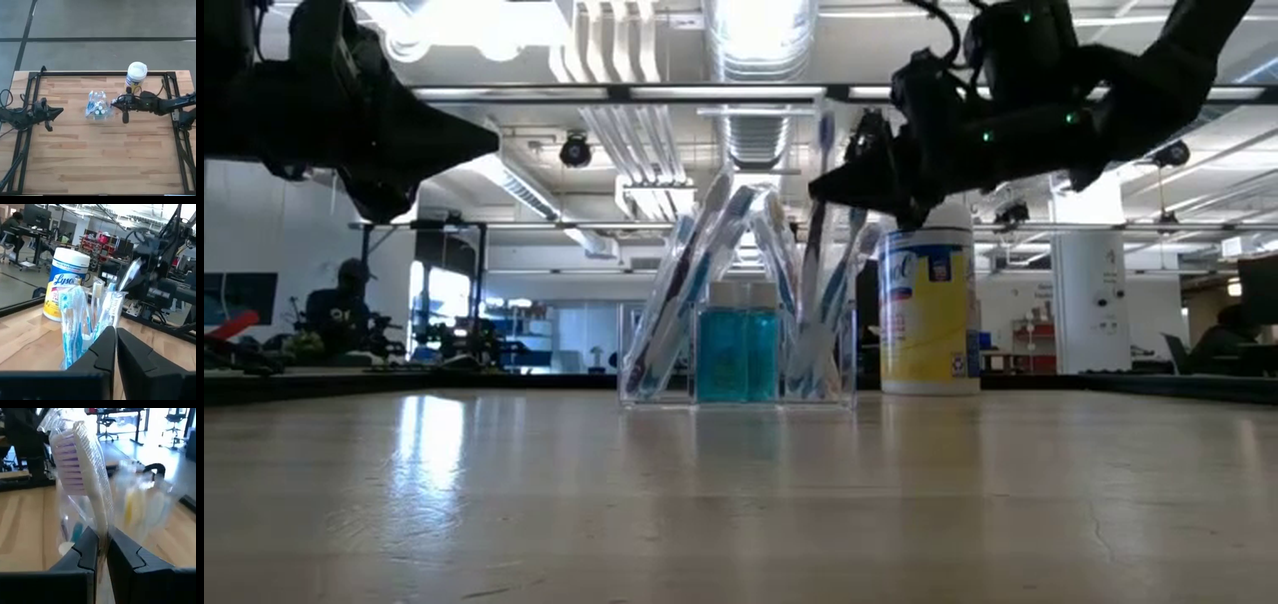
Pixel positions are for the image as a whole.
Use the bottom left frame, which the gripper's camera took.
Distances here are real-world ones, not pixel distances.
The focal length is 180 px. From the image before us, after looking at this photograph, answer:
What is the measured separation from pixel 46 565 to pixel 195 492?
2.296 m

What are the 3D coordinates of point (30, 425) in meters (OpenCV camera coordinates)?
(-0.134, -0.160, 0.342)

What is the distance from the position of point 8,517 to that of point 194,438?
3325mm

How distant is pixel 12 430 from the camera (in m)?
0.329

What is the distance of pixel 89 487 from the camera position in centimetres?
9.0

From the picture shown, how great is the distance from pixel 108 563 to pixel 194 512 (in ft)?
1.295

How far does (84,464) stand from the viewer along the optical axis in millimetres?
86

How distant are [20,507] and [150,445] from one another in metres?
3.863

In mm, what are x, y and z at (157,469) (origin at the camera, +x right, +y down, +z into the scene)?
(199, -125, 611)

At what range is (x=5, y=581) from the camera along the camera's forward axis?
0.107ft

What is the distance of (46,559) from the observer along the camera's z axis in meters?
0.310

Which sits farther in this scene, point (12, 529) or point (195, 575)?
point (12, 529)

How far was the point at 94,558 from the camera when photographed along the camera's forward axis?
0.066 meters

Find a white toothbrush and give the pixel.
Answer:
(82, 467)

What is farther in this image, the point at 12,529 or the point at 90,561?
the point at 12,529

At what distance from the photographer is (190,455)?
120.93 inches

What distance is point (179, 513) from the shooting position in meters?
0.421

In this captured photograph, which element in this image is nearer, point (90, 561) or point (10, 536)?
point (90, 561)
